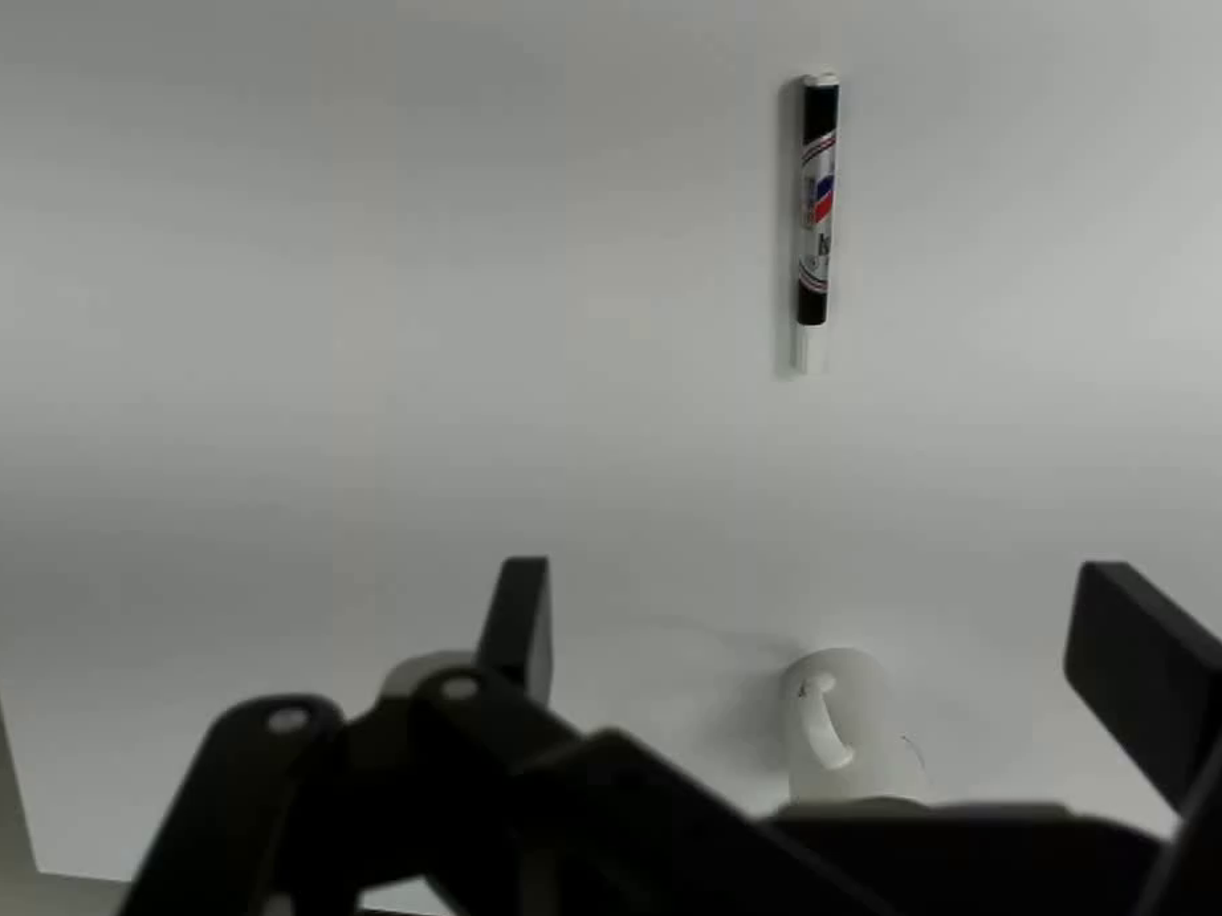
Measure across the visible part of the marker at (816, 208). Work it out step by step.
Physical size ≈ 14.5 cm
Endpoints: (809, 372), (822, 74)
Apparent size = √((822 − 809)² + (372 − 74)²) = 298 px
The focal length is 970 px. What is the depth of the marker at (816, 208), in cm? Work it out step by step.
Distance from the camera = focal length × physical size ÷ apparent size = 970 × 14.5 ÷ 298 = 47.2 cm
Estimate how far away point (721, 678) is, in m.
0.638
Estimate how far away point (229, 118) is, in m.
0.460
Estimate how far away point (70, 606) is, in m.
0.614
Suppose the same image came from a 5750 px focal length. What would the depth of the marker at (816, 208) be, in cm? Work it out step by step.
Distance from the camera = focal length × physical size ÷ apparent size = 5750 × 14.5 ÷ 298 = 279.8 cm
